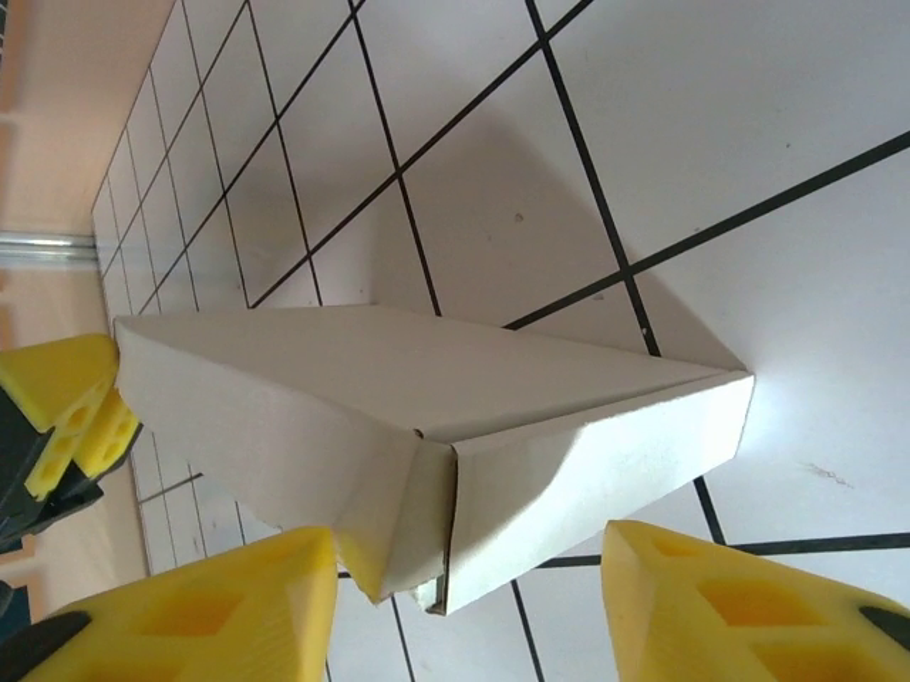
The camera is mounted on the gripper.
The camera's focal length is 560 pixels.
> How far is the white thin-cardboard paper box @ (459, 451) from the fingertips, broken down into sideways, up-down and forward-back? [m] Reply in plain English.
Approximately 0.001 m to the left, 0.014 m up and 0.009 m forward.
